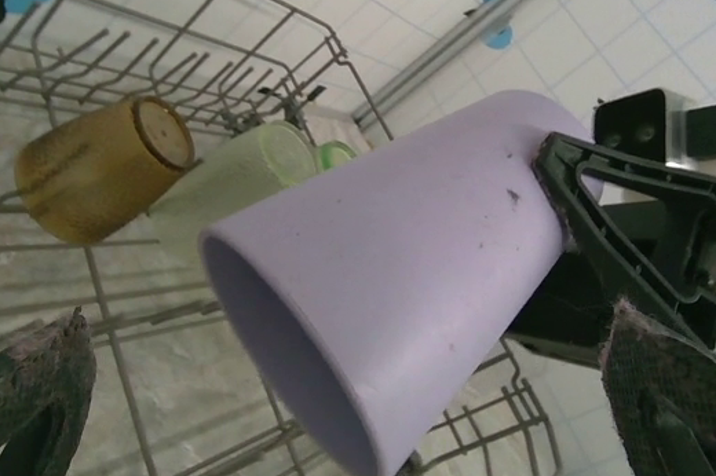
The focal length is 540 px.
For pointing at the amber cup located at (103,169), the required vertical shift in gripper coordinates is down.
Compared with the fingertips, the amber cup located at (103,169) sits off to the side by 13.1 centimeters left.
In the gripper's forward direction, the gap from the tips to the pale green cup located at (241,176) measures 24.6 centimeters.
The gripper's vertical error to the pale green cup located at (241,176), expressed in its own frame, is 10.5 centimeters down.
